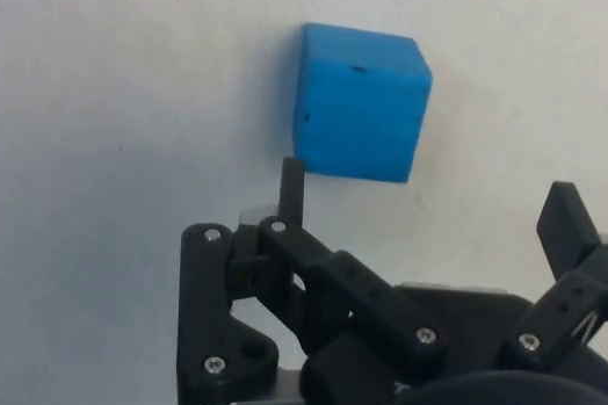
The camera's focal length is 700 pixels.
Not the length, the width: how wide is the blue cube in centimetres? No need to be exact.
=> 5 cm
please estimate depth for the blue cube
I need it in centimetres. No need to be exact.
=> 28 cm
